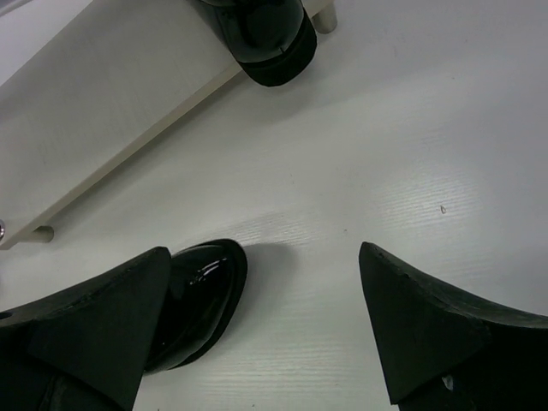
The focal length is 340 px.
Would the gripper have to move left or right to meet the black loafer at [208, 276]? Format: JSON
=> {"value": "left"}
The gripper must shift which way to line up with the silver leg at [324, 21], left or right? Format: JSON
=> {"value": "right"}
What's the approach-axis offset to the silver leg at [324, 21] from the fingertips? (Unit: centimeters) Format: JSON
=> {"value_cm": 29.2}
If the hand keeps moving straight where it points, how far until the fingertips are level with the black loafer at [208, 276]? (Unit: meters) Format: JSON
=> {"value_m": 0.064}
